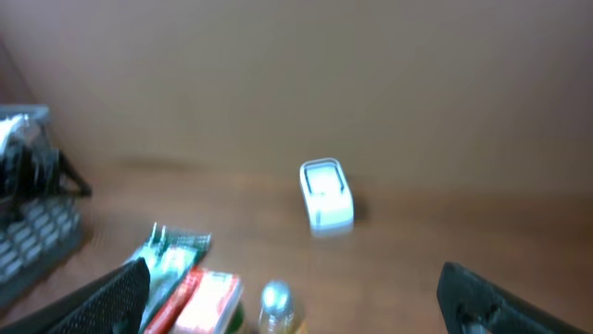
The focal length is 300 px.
Work out how far left or right the bottle at pixel (283,312) is from the claw.
Something like 1.1cm left.

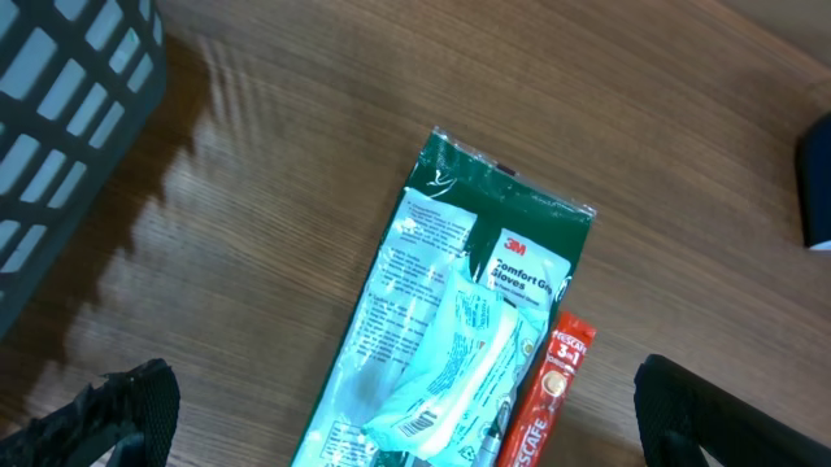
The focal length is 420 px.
Work out how far left or right the thin red coffee sachet at pixel (573,336) is from the claw.
Something like 11.5cm right.

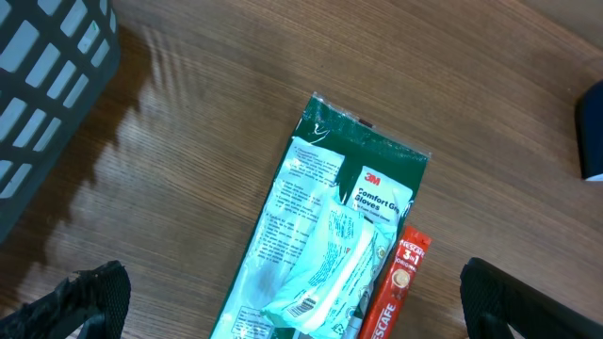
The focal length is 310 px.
Work out how far left or right the thin red coffee sachet at pixel (413,244) is from the claw.
Something like 11.1cm right.

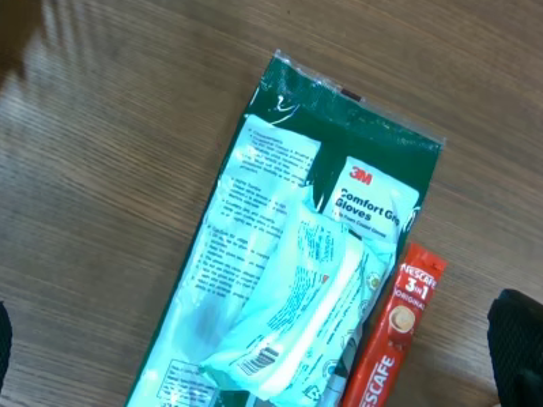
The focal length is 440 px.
Work out how far left or right the printed barcode at pixel (251,366) is from the claw.
Something like 0.4cm left.

